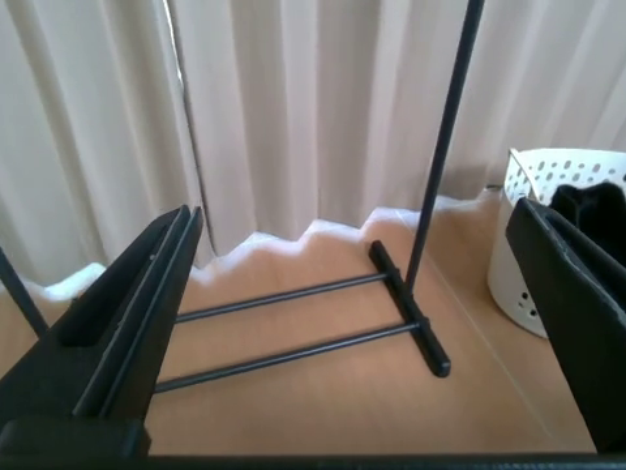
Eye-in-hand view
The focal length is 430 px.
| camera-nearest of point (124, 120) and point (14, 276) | point (14, 276) |
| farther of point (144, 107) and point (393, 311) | point (393, 311) |
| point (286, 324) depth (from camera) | 41.6 in |
